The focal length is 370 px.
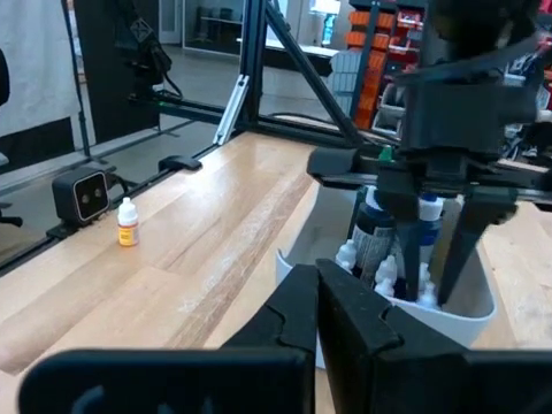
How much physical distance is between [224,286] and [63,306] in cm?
12.6

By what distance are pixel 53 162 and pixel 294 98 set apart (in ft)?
7.17

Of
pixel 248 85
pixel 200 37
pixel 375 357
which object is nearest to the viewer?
pixel 375 357

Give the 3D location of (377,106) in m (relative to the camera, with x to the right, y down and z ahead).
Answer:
(0.655, -0.647, 2.387)

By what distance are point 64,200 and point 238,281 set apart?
0.19 m

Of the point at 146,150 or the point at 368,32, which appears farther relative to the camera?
the point at 146,150

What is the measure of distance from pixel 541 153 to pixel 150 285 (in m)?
2.56

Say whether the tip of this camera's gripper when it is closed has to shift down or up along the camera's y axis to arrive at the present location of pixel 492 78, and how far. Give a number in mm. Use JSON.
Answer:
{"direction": "up", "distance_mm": 82}

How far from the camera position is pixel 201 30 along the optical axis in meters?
4.43

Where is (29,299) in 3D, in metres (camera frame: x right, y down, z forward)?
(-0.193, 0.072, 0.289)

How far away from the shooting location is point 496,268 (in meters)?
0.41

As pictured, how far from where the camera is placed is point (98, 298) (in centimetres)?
29.8

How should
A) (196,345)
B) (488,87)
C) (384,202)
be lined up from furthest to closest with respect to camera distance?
(196,345) → (384,202) → (488,87)

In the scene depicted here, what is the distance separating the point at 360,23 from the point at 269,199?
7.935 ft

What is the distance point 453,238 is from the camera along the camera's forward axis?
23.1cm

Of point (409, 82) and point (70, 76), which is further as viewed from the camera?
point (70, 76)

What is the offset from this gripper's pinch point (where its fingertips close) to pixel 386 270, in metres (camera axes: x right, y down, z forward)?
(0.080, 0.033, 0.195)

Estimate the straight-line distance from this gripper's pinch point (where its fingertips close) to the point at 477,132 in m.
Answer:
0.13

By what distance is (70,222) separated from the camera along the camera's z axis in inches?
14.79

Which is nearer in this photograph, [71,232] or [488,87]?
[488,87]

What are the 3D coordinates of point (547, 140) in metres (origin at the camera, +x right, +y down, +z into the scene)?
(1.584, -0.385, 2.134)

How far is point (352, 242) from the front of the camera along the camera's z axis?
32.8 centimetres

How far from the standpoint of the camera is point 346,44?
2660mm

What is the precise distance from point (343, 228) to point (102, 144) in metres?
2.72

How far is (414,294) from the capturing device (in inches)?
9.51

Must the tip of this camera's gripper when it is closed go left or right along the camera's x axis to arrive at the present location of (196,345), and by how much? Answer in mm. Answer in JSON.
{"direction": "left", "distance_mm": 69}

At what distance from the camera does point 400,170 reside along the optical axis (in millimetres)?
241
